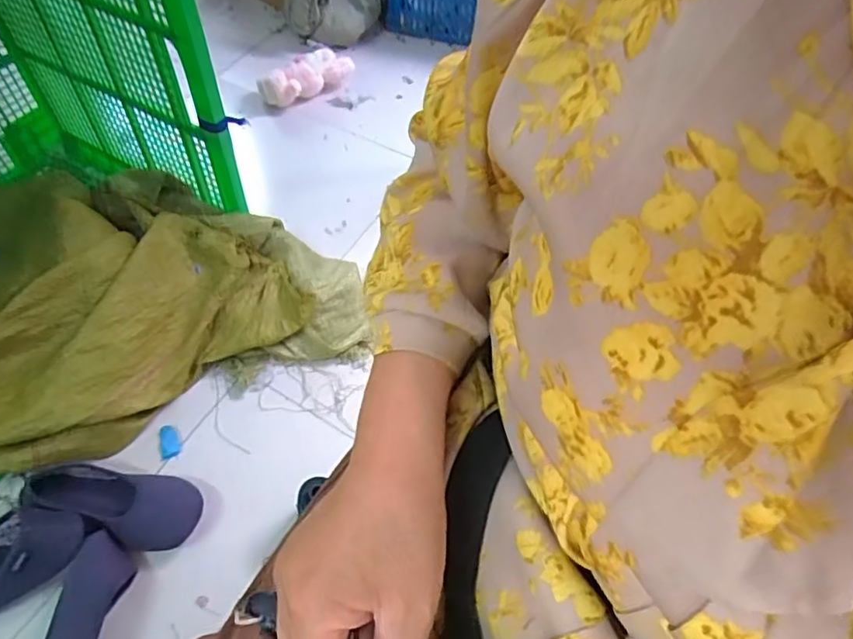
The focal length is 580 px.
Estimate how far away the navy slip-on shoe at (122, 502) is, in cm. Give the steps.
Edges: (21, 494), (200, 518)
Actual size across the view: about 24.9 cm
Apparent size = sqrt((200 - 21)^2 + (518 - 494)^2) = 181 px
Depth = focal length * actual size / apparent size = 580 * 24.9 / 181 = 79.8 cm
